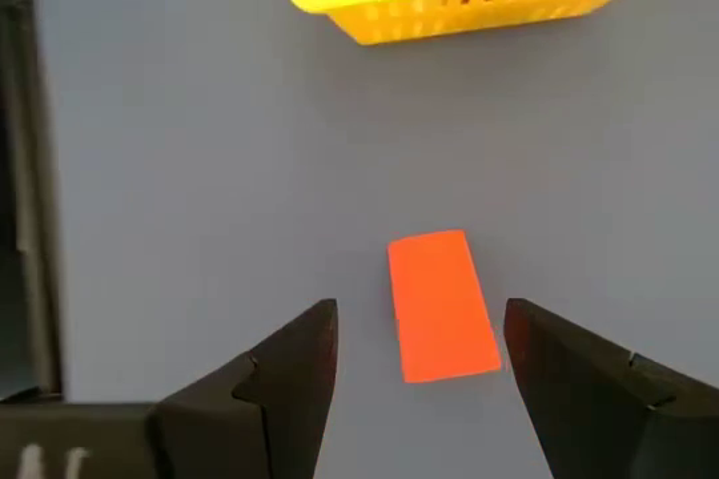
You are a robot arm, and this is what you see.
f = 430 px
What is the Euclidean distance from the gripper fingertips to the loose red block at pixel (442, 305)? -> 1.2 in
